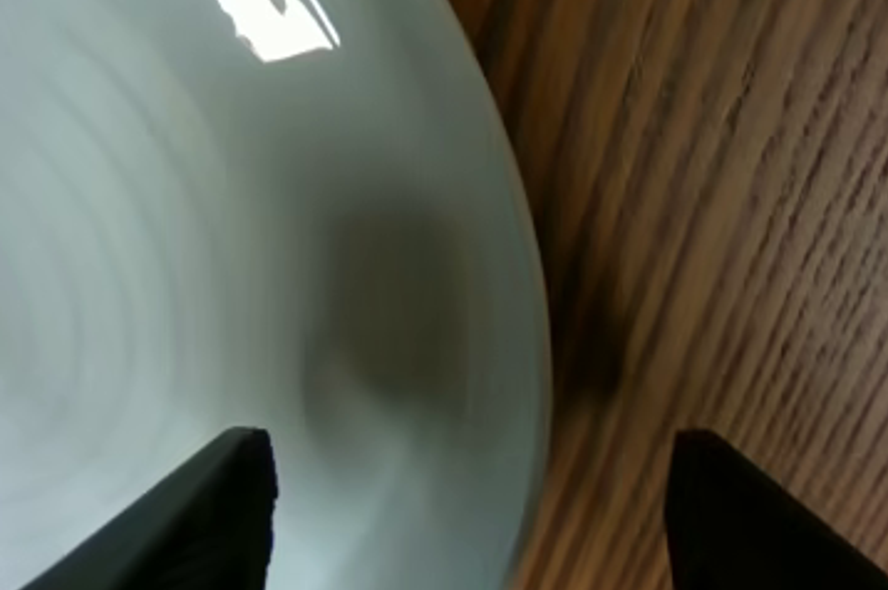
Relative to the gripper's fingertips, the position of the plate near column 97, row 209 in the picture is higher.
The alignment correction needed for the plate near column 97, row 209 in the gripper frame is 0.046 metres left and 0.025 metres up.
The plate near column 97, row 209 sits 0.056 metres from the gripper's fingertips.
